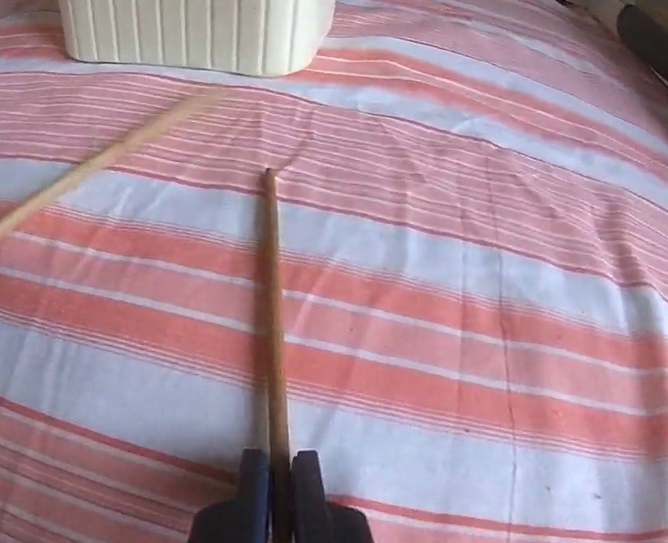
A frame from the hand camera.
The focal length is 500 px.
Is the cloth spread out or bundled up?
Spread out, slightly wrinkled

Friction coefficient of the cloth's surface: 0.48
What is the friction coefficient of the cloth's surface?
The friction coefficient of the cloth's surface is 0.48.

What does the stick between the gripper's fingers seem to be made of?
Wood

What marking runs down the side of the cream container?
The cream container has vertical ridges or grooves on its side.

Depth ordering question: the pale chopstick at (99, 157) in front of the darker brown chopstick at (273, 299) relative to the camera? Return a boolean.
false

